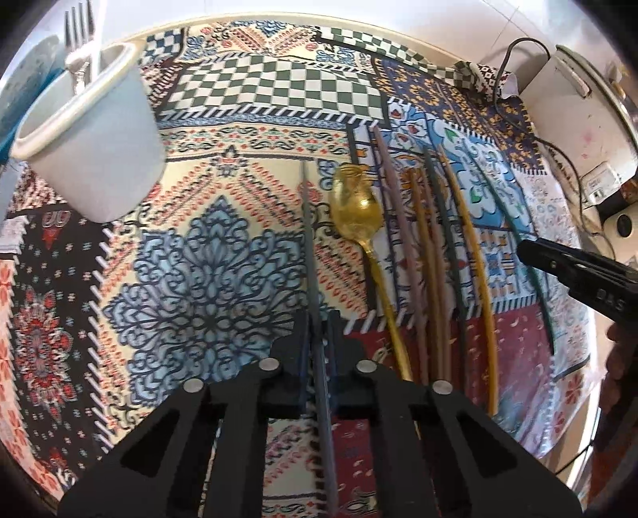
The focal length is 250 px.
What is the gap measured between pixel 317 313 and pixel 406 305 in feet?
0.185

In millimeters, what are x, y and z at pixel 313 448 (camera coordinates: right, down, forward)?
(-3, 105, 104)

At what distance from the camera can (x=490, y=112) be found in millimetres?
262

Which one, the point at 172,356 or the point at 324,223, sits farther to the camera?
the point at 324,223

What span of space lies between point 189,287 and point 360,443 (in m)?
0.131

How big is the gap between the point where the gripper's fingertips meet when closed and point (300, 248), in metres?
0.042

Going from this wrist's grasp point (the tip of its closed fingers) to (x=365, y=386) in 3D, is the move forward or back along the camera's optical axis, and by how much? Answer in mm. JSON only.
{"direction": "back", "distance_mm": 60}

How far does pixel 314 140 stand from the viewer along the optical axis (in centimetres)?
16.9

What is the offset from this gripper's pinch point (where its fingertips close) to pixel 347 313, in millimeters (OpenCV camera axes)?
(16, -3, 3)

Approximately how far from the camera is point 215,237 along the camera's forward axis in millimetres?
132

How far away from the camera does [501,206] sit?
18.8 centimetres

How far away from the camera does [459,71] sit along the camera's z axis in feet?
0.820

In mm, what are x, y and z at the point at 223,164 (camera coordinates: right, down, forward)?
(-64, -62, 147)

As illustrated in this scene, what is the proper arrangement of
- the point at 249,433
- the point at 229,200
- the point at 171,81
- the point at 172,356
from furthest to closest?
1. the point at 171,81
2. the point at 229,200
3. the point at 172,356
4. the point at 249,433

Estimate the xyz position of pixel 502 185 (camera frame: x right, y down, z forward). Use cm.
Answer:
(19.8, -7.7, 20.3)

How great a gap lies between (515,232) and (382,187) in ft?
0.495

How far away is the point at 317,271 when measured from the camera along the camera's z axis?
0.449ft

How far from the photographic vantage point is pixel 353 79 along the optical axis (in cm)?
20.9

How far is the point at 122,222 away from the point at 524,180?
0.421 meters

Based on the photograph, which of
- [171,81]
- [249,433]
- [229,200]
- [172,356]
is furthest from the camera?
[171,81]

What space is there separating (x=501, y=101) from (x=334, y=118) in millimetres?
290

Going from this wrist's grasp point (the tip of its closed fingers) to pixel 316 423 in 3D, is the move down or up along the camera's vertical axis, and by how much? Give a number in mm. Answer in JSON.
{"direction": "down", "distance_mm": 55}

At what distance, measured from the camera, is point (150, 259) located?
12.0cm

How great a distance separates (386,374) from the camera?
2.83 inches

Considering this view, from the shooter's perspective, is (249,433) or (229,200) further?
(229,200)

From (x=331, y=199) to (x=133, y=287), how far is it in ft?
0.435
